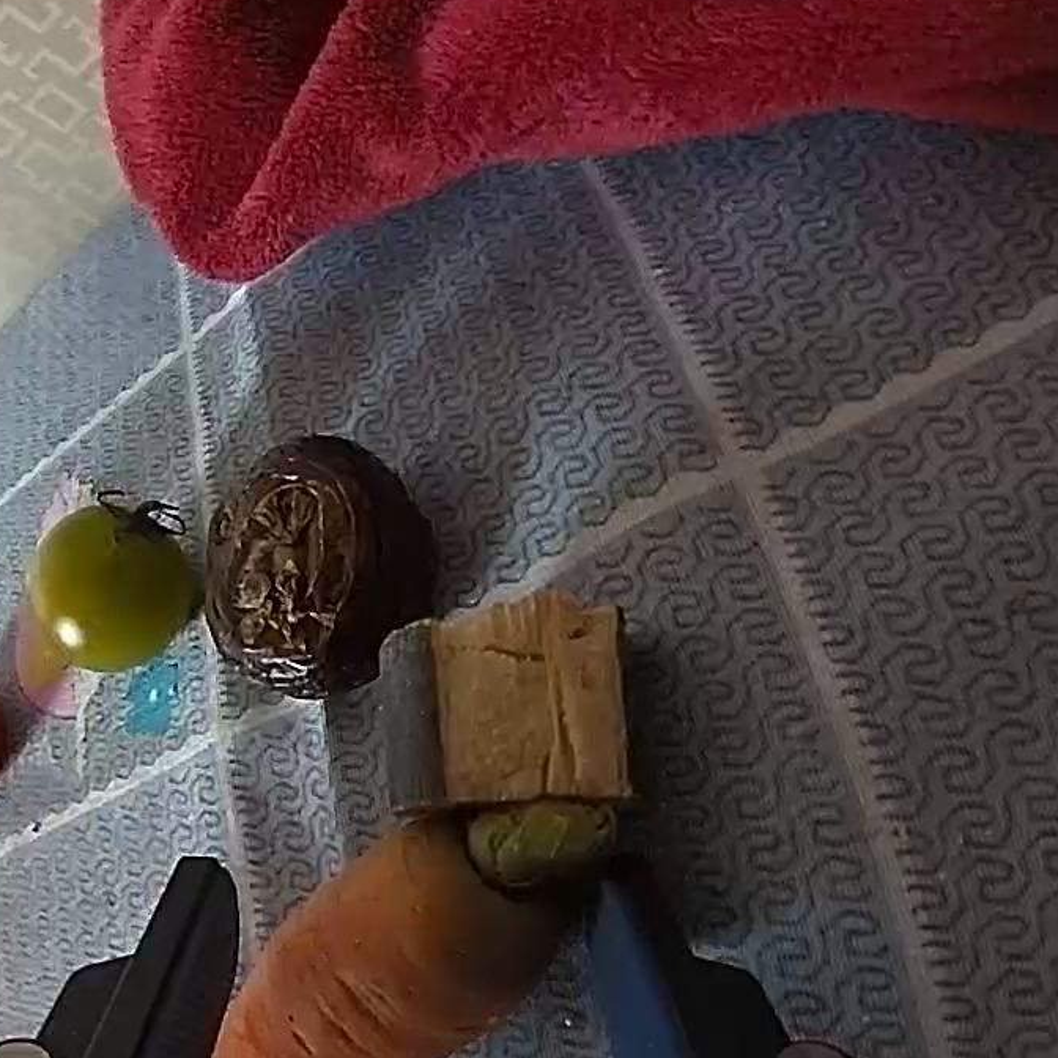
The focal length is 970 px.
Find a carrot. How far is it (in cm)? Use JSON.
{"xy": [394, 981], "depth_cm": 11.3}
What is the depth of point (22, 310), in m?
0.299
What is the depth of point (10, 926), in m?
0.209
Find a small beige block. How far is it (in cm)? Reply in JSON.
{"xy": [528, 713], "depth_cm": 11.6}
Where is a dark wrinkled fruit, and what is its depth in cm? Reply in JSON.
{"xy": [318, 564], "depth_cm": 14.9}
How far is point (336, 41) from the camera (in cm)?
14.9
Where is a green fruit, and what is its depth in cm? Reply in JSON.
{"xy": [114, 584], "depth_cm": 17.9}
